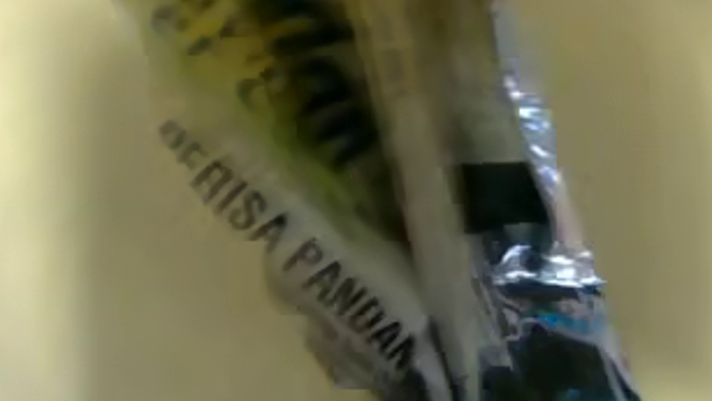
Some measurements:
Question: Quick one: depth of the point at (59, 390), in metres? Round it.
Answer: Depth: 0.11 metres.

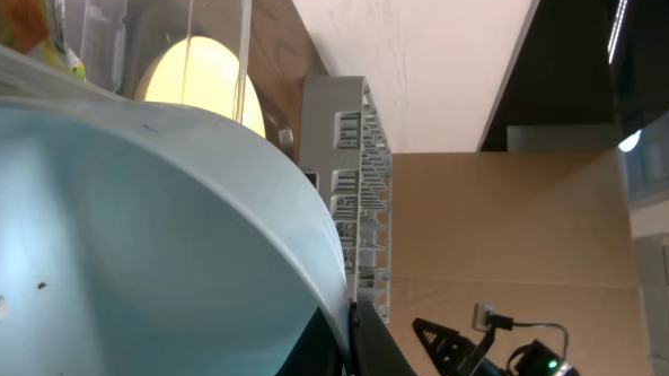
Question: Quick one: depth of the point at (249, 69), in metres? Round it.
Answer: Depth: 0.43 metres.

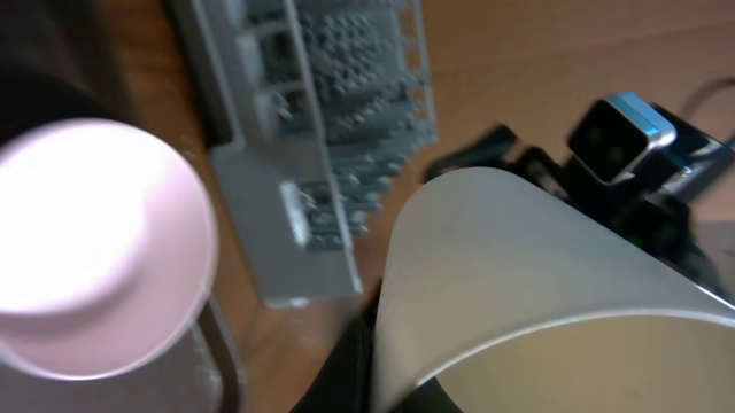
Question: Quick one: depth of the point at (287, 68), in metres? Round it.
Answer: Depth: 0.26 metres.

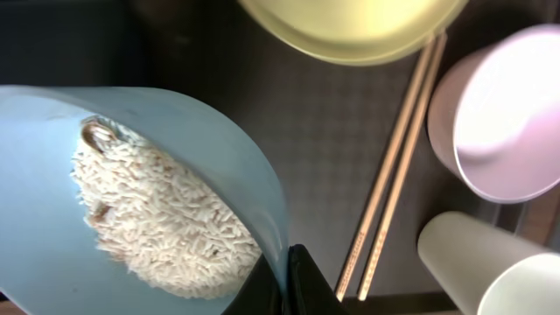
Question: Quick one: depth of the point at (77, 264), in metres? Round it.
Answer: Depth: 0.12 metres.

